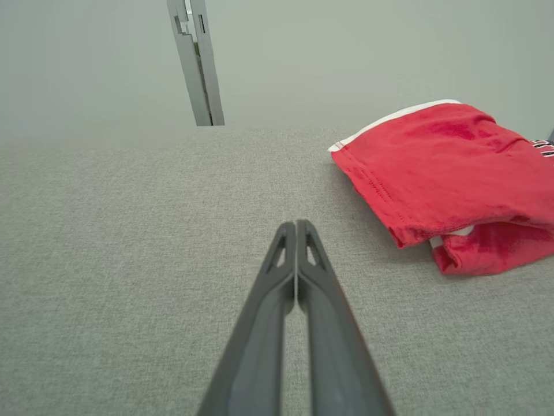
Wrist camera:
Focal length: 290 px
> Say which is more distant from the camera: the spot at (68,248) or the garment at pixel (471,178). Answer in a sentence.
I'd go with the spot at (68,248).
> Give me the depth of the spot at (47,166). Answer in a sentence.
I'd estimate 35.7cm.
> Work out which of the spot at (88,193) and the spot at (487,149) is closer to the camera. Tell me briefly.
Closer: the spot at (487,149)
